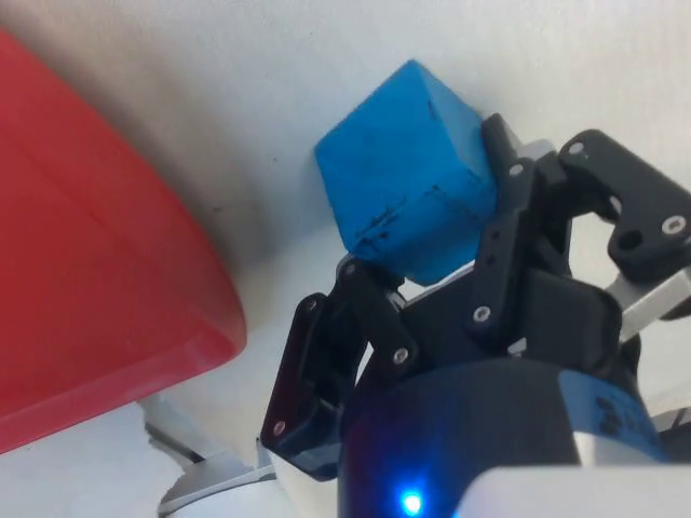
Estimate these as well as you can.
Question: Distance of the block seen at (408, 173) from the lens?
Answer: 20.1 cm

Question: The surface at (121, 414) and the surface at (371, 206): distance?
Answer: 22.4 cm

Question: Tell me the distance from the viewpoint to the surface at (137, 455).
Answer: 39.6 cm

Question: The surface at (171, 400) — depth?
Answer: 33.6 cm

Question: Is the surface at (11, 419) more remote from the camera than the surface at (51, 230)?
Answer: Yep

Question: I'm wondering how far the surface at (51, 230) is from the surface at (11, 419).
Answer: 14.2 cm

Question: Farther one, the surface at (512, 55) or the surface at (121, 414)?
Answer: The surface at (121, 414)

